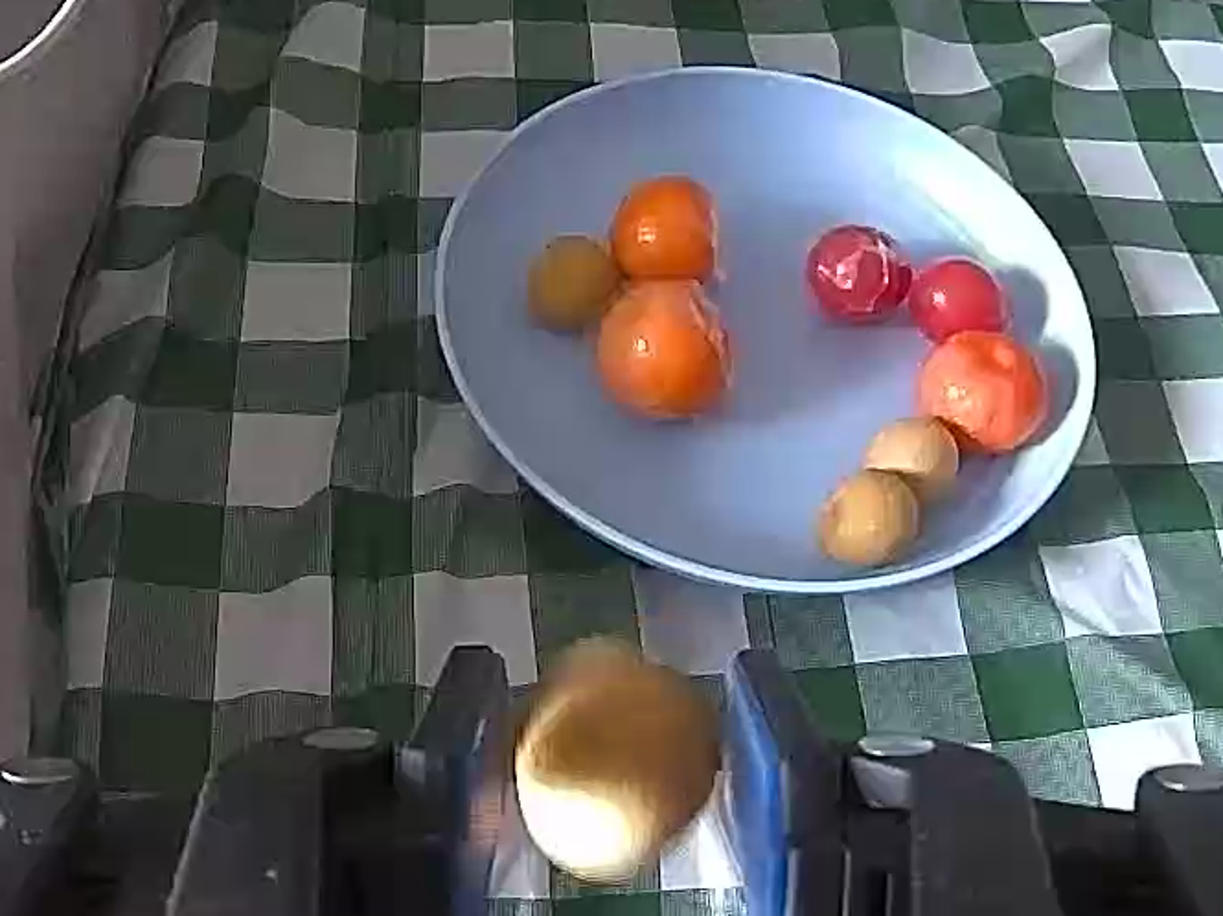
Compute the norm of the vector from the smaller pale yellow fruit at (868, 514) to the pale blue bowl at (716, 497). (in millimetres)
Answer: They're about 42 mm apart.
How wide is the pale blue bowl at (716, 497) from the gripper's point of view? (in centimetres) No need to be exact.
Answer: About 19 cm.
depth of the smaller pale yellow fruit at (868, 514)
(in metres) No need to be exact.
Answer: It's roughly 0.34 m from the lens.
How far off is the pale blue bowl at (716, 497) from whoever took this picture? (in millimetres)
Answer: The camera is 362 mm from the pale blue bowl at (716, 497).
